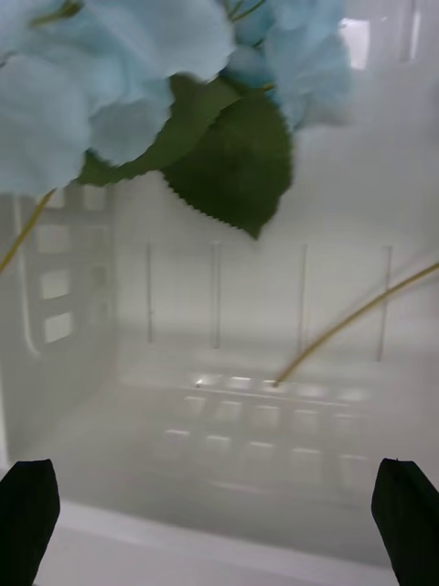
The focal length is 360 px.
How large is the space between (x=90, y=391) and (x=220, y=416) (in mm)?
94

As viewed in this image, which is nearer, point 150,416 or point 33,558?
point 33,558

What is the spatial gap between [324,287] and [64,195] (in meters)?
0.182

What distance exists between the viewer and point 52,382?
22.2 cm

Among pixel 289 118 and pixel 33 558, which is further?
pixel 289 118

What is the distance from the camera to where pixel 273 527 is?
152 mm

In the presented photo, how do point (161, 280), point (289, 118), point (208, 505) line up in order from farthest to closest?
point (161, 280)
point (289, 118)
point (208, 505)

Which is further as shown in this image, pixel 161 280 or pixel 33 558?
pixel 161 280

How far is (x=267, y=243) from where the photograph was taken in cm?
24.4

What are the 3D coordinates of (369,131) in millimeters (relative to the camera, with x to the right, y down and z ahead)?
(93, -99, 218)

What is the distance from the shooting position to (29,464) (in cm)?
9.6

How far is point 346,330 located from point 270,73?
166 mm

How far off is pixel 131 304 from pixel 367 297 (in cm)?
16.9

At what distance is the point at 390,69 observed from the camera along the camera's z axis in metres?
0.209

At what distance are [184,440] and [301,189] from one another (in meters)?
0.172

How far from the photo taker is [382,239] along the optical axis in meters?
0.225

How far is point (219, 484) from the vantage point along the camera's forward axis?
0.175 meters

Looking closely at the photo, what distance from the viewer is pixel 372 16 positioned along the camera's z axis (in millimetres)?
208

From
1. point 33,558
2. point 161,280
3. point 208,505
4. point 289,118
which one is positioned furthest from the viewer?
point 161,280

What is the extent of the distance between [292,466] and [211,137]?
0.199 m

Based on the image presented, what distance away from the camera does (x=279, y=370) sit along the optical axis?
25.6 centimetres

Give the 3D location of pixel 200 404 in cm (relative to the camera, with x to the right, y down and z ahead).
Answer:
(-1.1, 7.6, 24.6)

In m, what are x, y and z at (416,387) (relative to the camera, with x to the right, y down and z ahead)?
(0.130, 0.062, 0.232)
